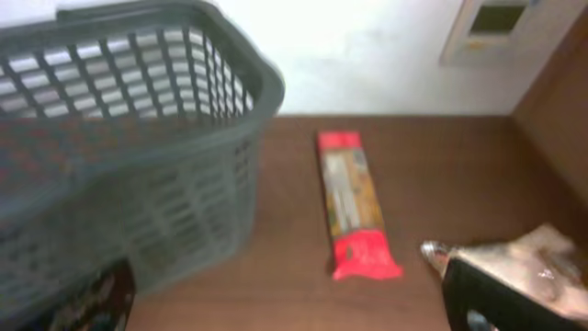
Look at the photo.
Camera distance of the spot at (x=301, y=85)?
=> 24.7 inches.
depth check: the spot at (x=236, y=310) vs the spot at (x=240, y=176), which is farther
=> The spot at (x=236, y=310).
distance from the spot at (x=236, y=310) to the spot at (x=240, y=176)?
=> 8.3 inches.
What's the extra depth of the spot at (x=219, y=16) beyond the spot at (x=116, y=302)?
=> 11.0 inches.
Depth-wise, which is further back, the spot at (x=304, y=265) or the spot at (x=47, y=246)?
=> The spot at (x=304, y=265).
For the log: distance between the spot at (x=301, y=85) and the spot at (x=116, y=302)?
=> 23.0 inches.
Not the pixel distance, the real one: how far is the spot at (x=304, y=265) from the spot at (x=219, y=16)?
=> 14.1 inches.
